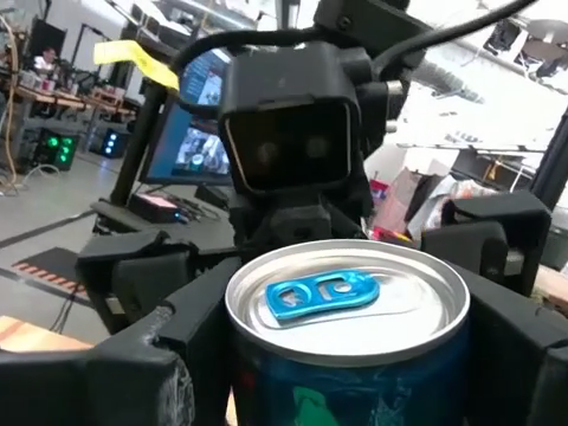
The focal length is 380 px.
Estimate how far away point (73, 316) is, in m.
2.13
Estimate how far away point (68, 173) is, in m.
4.62
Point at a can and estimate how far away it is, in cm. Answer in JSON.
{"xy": [355, 366], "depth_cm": 6.5}
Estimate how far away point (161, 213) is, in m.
1.13
